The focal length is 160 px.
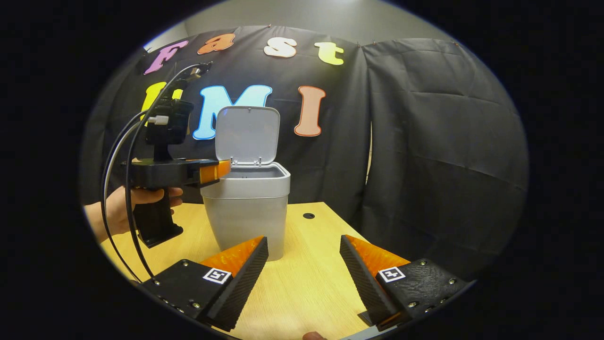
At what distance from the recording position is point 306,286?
264 millimetres

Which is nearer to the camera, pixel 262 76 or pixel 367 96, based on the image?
pixel 262 76

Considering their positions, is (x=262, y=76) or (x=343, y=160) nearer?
(x=262, y=76)

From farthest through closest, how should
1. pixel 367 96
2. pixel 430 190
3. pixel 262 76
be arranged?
pixel 367 96 → pixel 262 76 → pixel 430 190

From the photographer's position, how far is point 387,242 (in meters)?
0.66

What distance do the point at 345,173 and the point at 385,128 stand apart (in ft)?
1.21

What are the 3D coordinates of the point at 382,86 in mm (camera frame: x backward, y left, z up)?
(-616, -449, 567)

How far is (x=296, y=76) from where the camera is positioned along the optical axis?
0.60 metres

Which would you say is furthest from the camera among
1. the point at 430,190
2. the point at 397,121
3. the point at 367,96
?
the point at 367,96

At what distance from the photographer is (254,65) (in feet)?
1.68

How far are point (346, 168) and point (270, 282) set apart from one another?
0.73 metres

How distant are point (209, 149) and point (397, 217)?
38.68 inches

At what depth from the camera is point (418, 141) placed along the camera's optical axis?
0.53 m

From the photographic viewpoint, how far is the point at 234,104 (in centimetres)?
53.9

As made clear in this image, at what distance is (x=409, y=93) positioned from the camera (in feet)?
1.64

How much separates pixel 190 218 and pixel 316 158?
0.71m

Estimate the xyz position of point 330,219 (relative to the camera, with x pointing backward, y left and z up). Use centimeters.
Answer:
(-66.5, -12.6, -23.8)

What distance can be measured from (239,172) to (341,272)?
0.45 metres

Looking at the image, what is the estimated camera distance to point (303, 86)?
0.62 m

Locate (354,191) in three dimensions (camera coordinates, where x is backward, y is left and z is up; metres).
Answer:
(-0.859, -0.307, -0.119)

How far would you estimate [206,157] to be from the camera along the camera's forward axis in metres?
0.57

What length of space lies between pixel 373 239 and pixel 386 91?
959mm

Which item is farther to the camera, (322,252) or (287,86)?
(287,86)
